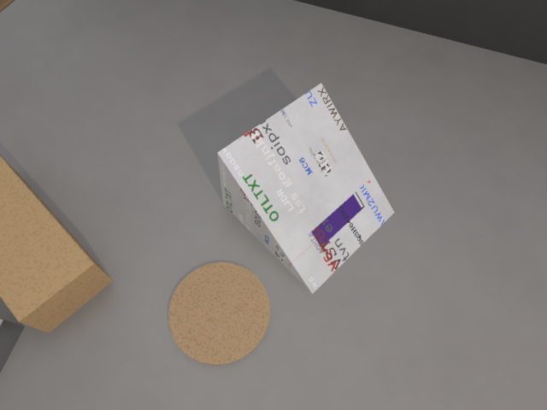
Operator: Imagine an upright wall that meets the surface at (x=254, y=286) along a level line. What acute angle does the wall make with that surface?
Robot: 90 degrees
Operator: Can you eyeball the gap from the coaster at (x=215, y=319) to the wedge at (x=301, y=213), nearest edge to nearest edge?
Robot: 0.029 m
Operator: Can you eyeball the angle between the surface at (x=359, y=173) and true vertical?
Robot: 56 degrees
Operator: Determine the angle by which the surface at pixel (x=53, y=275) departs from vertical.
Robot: 90 degrees
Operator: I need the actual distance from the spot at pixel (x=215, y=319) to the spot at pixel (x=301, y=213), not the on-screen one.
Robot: 0.125 m
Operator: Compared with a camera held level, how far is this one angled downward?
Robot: 60 degrees
